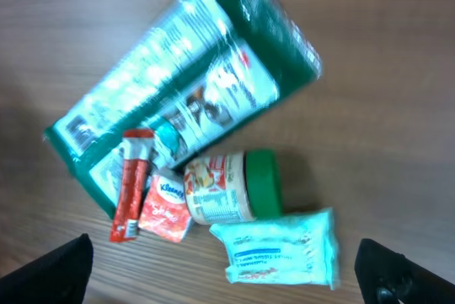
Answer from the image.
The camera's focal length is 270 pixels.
<question>From the green lid at x=263, y=184, is the barcode at x=83, y=135 down or up in the frame?
A) up B) down</question>
<answer>A)</answer>
<question>Within the camera frame, is the green lid at x=263, y=184 situated up or down from the green packet at x=223, y=57?
A) down B) up</question>
<answer>A)</answer>
<question>Is the barcode at x=83, y=135 narrow enough for a parallel gripper with a 2 cm stroke?
A) No B) Yes</question>
<answer>A)</answer>
